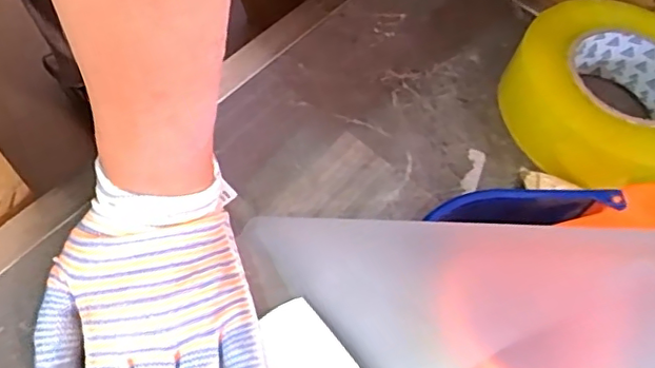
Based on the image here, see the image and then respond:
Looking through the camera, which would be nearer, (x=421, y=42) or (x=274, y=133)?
(x=274, y=133)

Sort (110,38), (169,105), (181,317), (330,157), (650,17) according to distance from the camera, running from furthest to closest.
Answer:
(650,17) → (330,157) → (181,317) → (169,105) → (110,38)

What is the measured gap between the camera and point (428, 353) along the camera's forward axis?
297 mm

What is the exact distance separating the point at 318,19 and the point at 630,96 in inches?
9.44

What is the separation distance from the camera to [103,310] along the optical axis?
291mm

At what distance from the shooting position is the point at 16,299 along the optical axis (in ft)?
1.066

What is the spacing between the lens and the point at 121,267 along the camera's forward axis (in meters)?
0.297

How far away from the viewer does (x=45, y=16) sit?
0.766 metres

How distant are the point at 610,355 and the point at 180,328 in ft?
0.627

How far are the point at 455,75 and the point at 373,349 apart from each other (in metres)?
0.227

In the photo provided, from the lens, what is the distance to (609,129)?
0.379m

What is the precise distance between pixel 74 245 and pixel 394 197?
0.632 ft

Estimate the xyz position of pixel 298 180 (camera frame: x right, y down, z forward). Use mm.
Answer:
(-19, -3, 383)

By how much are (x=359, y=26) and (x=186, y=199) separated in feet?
0.724

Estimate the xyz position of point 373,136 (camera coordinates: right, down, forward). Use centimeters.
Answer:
(3.1, -3.3, 40.9)

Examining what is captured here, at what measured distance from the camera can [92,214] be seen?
31.7cm

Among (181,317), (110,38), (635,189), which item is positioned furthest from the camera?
(635,189)

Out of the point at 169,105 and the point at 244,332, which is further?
the point at 244,332

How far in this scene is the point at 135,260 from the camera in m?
0.299

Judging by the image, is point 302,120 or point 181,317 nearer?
point 181,317

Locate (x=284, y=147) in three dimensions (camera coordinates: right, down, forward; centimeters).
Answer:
(-2.9, -2.5, 39.4)

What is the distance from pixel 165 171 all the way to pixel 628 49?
33.6cm

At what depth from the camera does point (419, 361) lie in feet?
0.984
